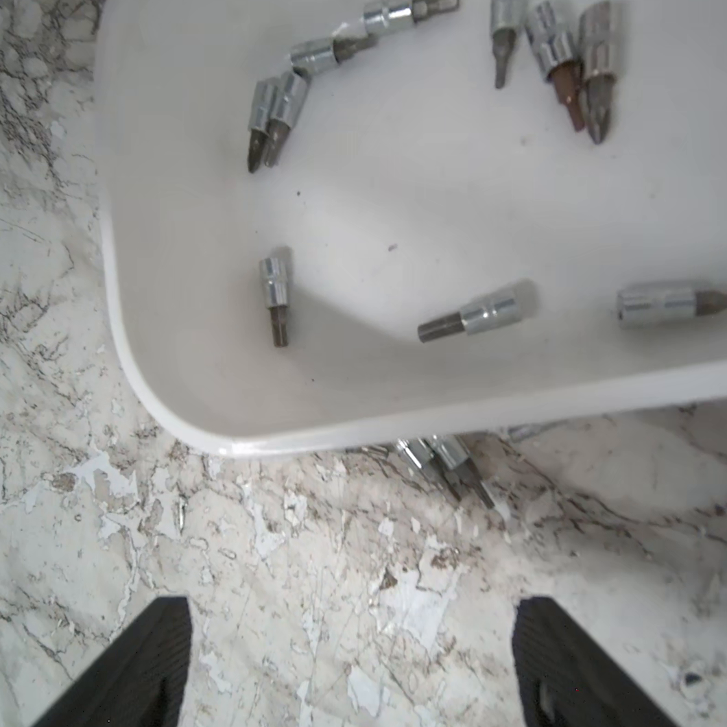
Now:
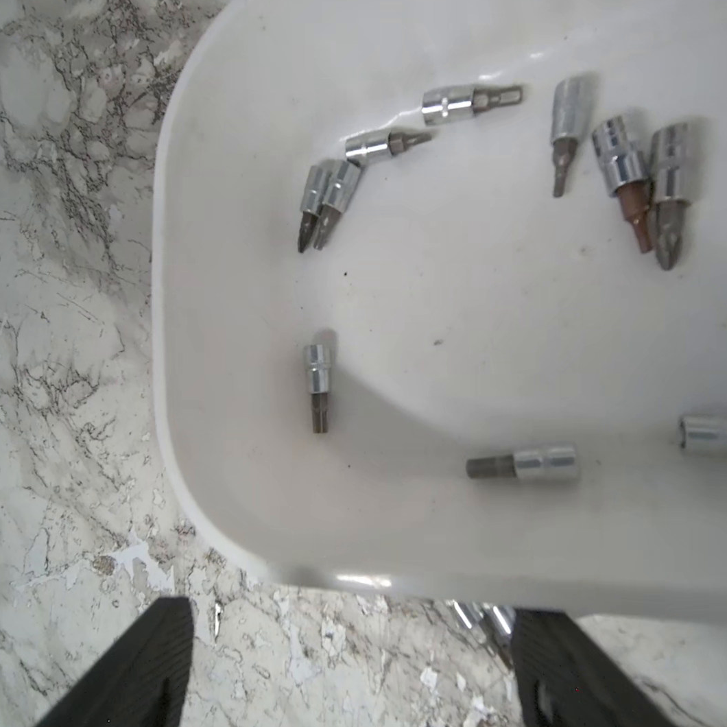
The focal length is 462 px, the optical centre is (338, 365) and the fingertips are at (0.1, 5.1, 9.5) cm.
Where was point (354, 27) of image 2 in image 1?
out of view
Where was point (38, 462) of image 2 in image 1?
out of view
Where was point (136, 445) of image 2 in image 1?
[91, 359]
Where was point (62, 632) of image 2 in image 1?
[23, 556]
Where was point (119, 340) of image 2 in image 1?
[68, 257]
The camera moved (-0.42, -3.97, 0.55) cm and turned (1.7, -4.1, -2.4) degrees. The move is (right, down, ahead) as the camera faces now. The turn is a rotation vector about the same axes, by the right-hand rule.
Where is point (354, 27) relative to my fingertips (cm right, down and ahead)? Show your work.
Match in image 1: out of view, so can't triangulate
Depth ≈ 14.2 cm
Right of the camera ≈ 0.5 cm
Down from the camera ≈ -9.7 cm
Offset = (right, down, depth) − fingertips = (0.5, -9.7, 14.2) − (0.1, 5.1, 9.5) = (0.4, -14.8, 4.7) cm
Is that point where the fingertips would close? no
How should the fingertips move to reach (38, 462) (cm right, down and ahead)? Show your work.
Match in image 1: out of view, so can't triangulate
Depth ≈ 28.1 cm
Right of the camera ≈ -18.4 cm
Down from the camera ≈ 5.5 cm
Offset = (right, down, depth) − fingertips = (-18.4, 5.5, 28.1) − (0.1, 5.1, 9.5) = (-18.5, 0.4, 18.6) cm
Is that point where the fingertips would close? no
